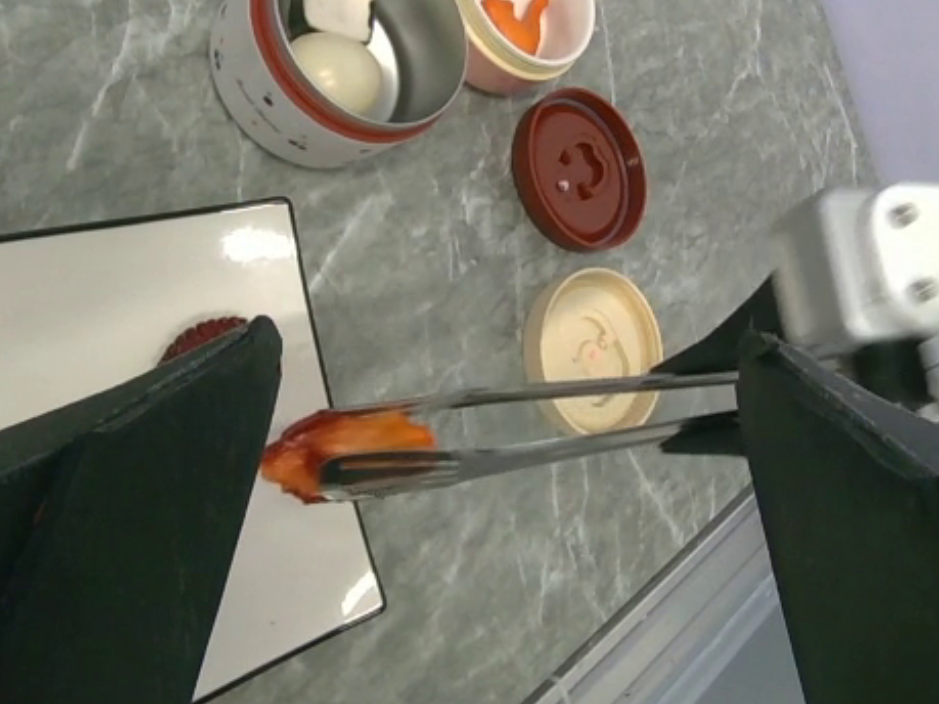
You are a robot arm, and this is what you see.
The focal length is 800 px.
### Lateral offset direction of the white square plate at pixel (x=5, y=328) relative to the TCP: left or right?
left

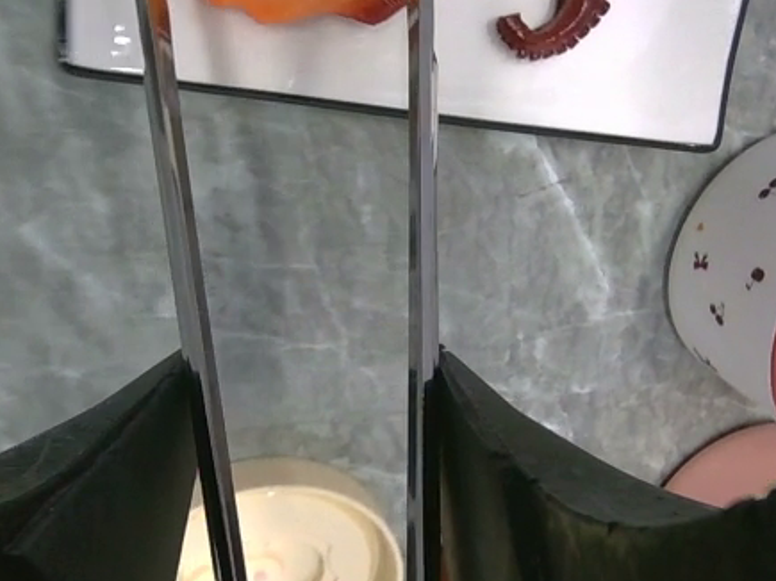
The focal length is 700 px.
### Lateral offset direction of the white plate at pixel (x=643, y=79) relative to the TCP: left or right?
right

